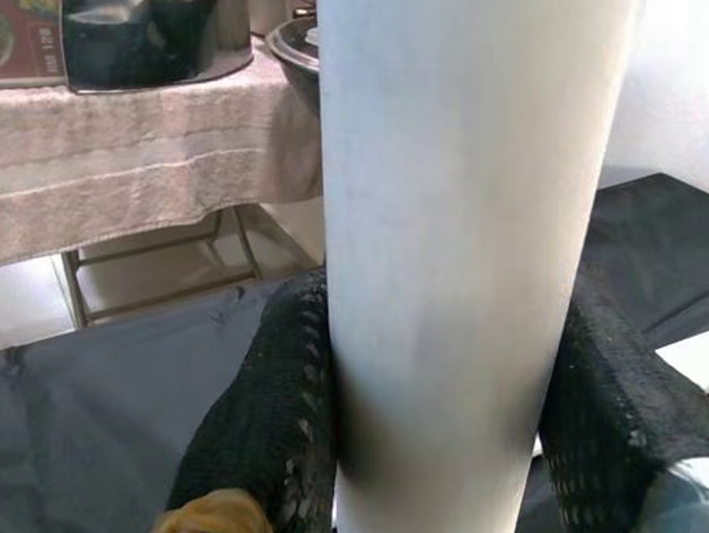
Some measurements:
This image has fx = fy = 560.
Measured from the camera, point [567, 350] is 69 millimetres away.
Measured from the camera, point [620, 395] is 59 millimetres away.
The depth of point [680, 232] is 540 millimetres.
Point [84, 147] has a depth from the camera of 713 millimetres.
The estimated depth of point [429, 396] from the camera is 67 millimetres.
The picture puts point [11, 378] at a depth of 322 millimetres.
